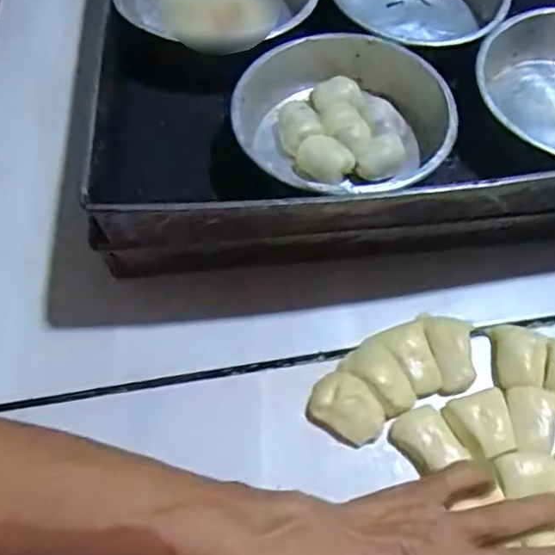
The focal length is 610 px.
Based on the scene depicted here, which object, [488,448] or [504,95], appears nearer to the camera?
[488,448]

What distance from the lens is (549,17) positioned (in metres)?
0.469

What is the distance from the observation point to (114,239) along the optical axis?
1.346ft

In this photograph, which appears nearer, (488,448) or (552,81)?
(488,448)

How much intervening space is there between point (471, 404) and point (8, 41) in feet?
1.706

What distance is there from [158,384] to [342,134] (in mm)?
218

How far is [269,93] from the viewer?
467mm

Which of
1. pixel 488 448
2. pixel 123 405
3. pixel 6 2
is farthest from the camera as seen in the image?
pixel 6 2

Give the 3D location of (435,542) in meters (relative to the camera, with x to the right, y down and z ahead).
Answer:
(0.087, 0.141, 0.350)

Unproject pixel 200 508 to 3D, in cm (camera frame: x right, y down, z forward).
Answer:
(-3.5, 11.1, 33.3)

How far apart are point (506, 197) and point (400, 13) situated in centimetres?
23.5

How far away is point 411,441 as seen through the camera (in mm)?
424

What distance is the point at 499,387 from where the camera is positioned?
429mm

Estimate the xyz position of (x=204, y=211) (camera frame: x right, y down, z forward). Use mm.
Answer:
(-43, -41, 376)

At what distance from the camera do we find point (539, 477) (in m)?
0.401

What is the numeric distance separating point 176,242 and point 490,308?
0.239m

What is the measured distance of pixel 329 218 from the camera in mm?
402

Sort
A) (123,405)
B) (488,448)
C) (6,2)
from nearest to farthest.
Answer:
(488,448) < (123,405) < (6,2)

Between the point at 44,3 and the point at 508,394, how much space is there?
540mm

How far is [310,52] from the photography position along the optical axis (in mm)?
458

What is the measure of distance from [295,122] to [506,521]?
0.289 metres

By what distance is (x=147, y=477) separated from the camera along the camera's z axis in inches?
13.48
